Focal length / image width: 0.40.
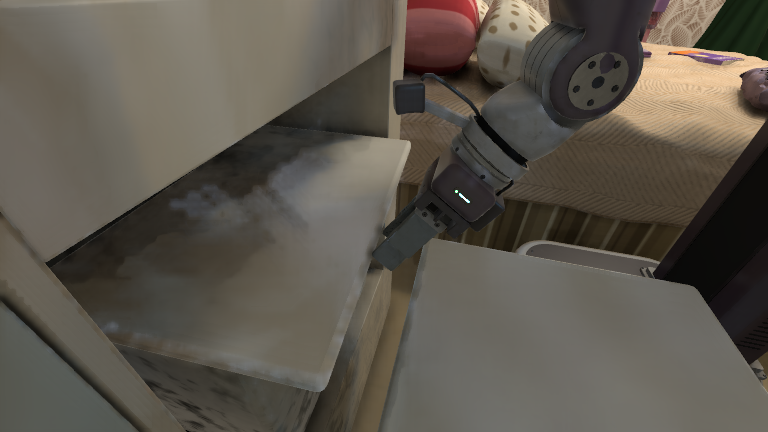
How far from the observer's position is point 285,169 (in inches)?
18.46

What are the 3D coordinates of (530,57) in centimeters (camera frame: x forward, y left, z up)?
(24.5, -11.2, 12.1)

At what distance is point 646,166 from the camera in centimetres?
85.1

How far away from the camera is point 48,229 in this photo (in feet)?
0.355

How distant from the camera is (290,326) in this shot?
0.258 meters

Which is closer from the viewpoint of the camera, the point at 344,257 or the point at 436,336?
the point at 344,257

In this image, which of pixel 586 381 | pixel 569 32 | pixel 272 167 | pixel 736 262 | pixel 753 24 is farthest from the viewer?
pixel 753 24

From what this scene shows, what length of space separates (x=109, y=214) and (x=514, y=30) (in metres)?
1.017

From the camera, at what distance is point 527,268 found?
1.497ft

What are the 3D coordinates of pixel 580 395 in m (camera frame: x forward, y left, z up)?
(0.317, -0.194, -0.177)

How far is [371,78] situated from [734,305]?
0.750 metres

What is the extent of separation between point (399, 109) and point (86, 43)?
18.9 centimetres

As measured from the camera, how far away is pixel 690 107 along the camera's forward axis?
89.7 cm

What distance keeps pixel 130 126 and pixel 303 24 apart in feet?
0.530

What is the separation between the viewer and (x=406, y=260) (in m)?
1.191

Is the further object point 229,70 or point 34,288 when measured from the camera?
point 229,70

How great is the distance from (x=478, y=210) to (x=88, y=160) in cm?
23.4

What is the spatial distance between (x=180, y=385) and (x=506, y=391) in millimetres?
339

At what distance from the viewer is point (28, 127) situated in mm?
99

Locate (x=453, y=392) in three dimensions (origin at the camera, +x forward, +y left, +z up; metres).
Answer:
(0.316, -0.069, -0.174)

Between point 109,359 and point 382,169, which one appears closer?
point 109,359

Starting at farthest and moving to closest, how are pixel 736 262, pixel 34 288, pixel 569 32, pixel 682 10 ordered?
pixel 682 10 > pixel 736 262 > pixel 569 32 > pixel 34 288

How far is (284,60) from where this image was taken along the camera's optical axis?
22.5 centimetres
